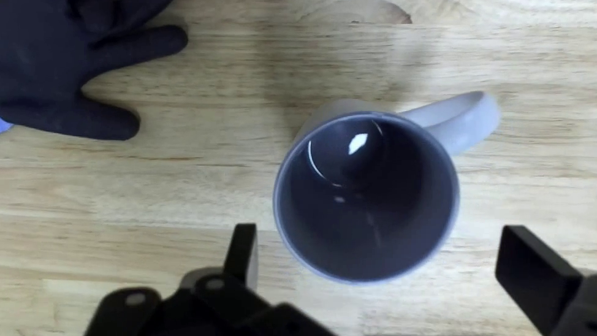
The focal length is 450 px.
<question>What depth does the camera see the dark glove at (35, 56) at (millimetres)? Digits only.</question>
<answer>302</answer>
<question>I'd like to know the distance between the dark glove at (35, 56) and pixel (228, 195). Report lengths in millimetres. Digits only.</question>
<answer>159</answer>
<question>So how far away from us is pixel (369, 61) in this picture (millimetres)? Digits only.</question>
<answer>310</answer>
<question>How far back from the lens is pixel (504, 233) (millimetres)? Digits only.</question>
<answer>157</answer>
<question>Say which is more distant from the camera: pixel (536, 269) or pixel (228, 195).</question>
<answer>pixel (228, 195)</answer>
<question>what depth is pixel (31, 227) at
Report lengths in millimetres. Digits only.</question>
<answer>355</answer>
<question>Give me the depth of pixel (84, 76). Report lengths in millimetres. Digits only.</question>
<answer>308</answer>
